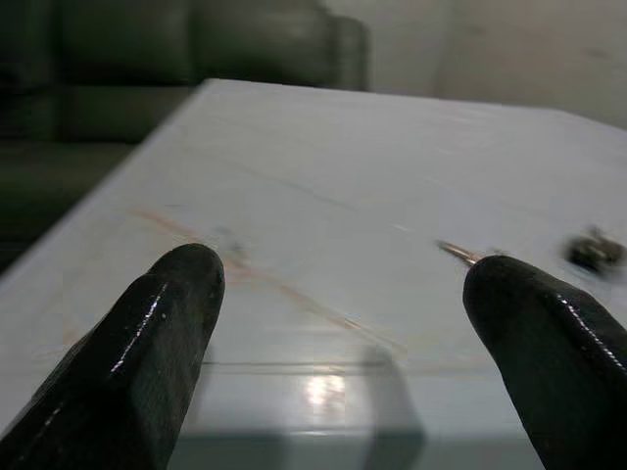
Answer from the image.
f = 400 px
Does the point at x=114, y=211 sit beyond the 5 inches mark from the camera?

yep

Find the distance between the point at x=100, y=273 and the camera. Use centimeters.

approximately 22 centimeters

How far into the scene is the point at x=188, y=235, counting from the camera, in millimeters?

approximately 259 millimeters

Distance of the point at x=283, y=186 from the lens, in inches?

approximately 14 inches

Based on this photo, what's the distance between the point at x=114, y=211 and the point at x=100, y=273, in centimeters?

approximately 8 centimeters

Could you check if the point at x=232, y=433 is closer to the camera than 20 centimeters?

yep

